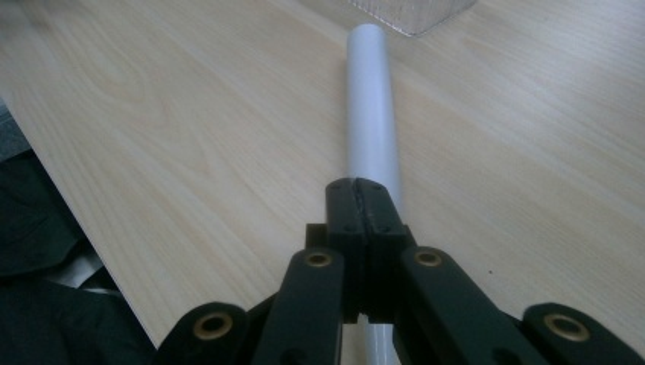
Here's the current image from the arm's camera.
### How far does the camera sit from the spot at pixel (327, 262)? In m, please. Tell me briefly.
Somewhere near 0.069 m.

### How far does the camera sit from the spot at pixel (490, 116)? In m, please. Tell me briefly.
Somewhere near 0.194 m.

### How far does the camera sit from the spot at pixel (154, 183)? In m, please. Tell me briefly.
Somewhere near 0.174 m.

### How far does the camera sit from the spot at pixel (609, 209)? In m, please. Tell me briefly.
Somewhere near 0.161 m.

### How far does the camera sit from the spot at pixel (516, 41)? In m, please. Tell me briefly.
Somewhere near 0.230 m.

